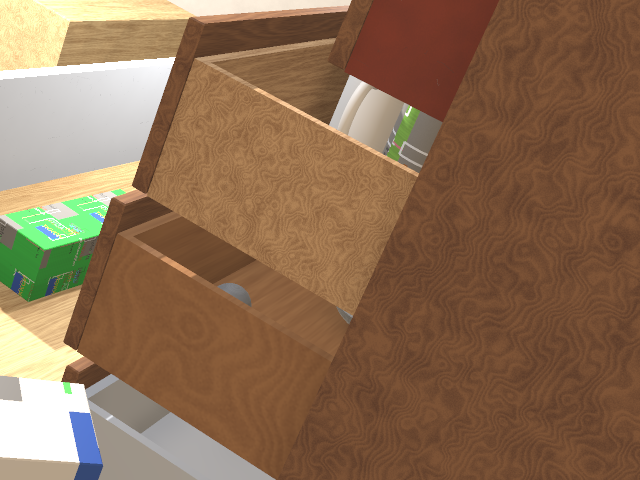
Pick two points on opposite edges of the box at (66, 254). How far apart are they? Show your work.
Real size ≈ 9.4 cm
Endpoints: (55, 203), (73, 286)
Size in pixels = √((73 − 55)² + (286 − 203)²) = 85 px
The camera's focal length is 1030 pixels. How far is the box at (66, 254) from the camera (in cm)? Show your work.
Distance from the camera = focal length × real size ÷ size in pixels = 1030 × 9.4 ÷ 85 = 113.9 cm
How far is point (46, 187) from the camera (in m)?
1.31
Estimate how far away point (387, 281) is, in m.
0.62
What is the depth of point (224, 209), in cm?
67.3
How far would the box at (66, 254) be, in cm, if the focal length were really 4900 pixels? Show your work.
Distance from the camera = focal length × real size ÷ size in pixels = 4900 × 9.4 ÷ 85 = 541.9 cm
